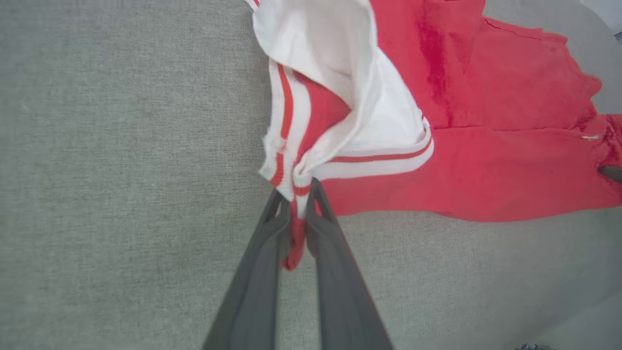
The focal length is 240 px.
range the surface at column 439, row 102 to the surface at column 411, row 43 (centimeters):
6.0
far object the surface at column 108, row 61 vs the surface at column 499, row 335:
surface at column 499, row 335
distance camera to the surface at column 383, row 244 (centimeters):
18.1
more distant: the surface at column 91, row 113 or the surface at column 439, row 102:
surface at column 439, row 102
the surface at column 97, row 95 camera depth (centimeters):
14.9
